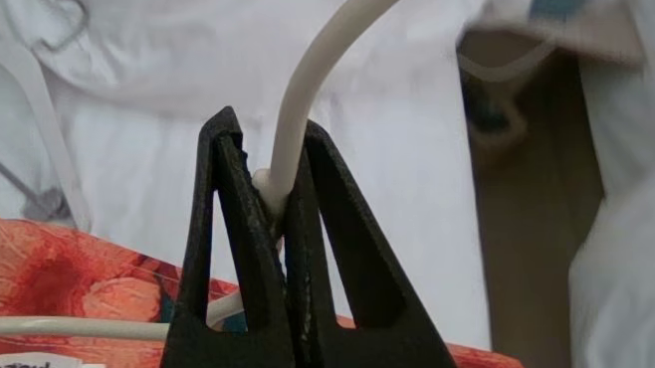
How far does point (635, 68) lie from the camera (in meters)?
1.524

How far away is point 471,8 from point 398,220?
34.5cm

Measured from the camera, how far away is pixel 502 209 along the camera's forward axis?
1.765 m

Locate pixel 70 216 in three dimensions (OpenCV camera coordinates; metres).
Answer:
(-0.312, 0.040, 0.740)

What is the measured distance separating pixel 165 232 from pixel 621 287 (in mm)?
770

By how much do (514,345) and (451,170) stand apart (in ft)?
2.210

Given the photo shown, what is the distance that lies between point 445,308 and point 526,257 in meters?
0.913

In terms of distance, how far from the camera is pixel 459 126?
108.6 cm

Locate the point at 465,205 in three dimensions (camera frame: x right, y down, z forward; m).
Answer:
(0.194, 0.030, 0.980)

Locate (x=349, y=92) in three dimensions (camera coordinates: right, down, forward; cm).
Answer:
(3.0, -14.1, 100.4)

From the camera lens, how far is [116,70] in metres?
0.808

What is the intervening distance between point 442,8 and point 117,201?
1.788 feet

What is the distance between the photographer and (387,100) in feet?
3.403

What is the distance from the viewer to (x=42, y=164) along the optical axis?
2.514 ft

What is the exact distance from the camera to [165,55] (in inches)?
31.84

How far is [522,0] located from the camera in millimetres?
1162

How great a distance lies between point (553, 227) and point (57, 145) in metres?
1.390

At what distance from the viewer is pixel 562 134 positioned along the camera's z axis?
180.8 cm
